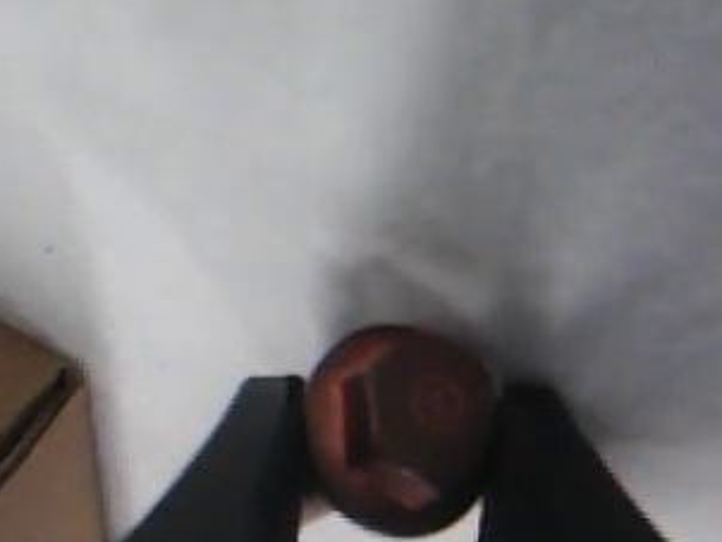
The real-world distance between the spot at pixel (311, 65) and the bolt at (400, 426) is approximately 0.034 metres.
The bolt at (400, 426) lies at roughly 0.109 metres from the camera.
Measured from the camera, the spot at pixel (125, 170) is 0.126 metres away.
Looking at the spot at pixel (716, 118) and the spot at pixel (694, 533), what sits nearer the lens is the spot at pixel (716, 118).
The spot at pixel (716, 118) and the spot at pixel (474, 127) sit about 0.021 metres from each other.
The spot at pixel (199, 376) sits 0.145 metres from the camera.
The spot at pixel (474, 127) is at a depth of 0.099 metres.
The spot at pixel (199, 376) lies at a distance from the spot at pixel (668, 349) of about 0.062 metres.
